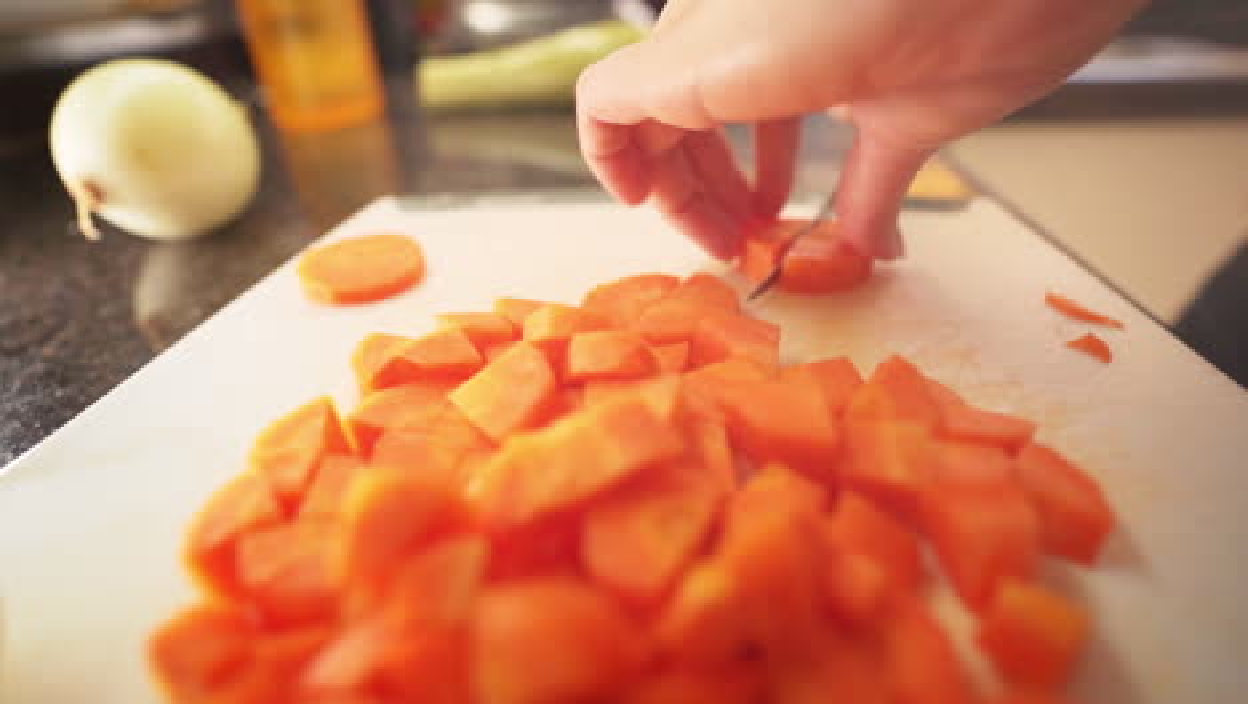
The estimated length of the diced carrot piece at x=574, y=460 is 4.0 cm.
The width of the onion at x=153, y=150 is 6.9 cm.
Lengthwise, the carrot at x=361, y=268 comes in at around 3.6 cm.
